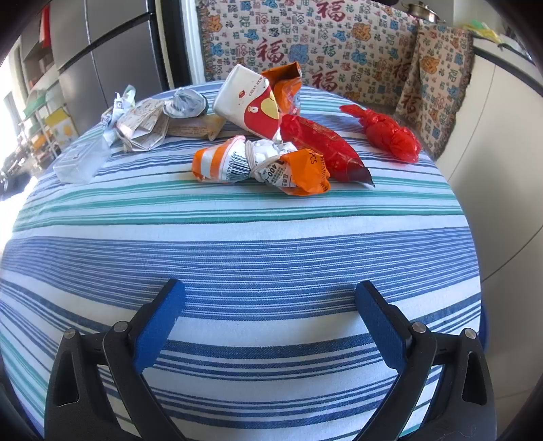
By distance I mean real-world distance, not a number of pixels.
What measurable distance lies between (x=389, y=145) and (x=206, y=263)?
0.217 meters

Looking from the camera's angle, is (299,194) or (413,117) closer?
(299,194)

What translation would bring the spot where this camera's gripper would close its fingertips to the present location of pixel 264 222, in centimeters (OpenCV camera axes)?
(-0.4, -3.8, 1.7)

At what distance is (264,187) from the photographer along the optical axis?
0.167 m

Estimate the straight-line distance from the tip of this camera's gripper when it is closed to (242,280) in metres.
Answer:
0.020

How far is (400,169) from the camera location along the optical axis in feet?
0.621

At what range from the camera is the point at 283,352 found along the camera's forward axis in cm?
9.5

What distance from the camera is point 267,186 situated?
0.169 meters

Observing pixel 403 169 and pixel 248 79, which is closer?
pixel 248 79

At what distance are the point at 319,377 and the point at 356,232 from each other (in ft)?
0.323

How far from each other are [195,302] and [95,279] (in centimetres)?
8.8

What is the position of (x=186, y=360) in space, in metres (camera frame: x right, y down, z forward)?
(-0.045, 0.073, 0.089)

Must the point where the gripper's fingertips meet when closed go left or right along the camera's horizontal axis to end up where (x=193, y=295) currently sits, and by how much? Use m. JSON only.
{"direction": "left", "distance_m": 0.046}

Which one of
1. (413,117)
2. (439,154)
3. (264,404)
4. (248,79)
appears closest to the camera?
(264,404)

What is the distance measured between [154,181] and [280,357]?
0.180 meters

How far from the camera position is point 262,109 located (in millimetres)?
160

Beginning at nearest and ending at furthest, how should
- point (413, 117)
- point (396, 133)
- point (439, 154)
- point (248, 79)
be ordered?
point (248, 79) → point (396, 133) → point (439, 154) → point (413, 117)

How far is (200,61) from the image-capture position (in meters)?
0.688

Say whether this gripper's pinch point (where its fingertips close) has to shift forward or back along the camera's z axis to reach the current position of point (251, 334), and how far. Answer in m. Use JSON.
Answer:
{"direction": "back", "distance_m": 0.028}

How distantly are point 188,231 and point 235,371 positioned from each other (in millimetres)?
98

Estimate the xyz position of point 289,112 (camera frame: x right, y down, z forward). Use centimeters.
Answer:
(2.3, -12.6, 21.1)

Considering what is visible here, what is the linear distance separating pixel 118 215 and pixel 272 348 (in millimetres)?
165

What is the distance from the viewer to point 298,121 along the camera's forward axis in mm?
185

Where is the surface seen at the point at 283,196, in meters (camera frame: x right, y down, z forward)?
(0.011, -0.023, 0.161)

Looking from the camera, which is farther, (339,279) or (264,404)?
(339,279)

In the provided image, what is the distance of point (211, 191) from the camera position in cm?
16.6

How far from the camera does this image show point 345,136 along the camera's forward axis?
225mm
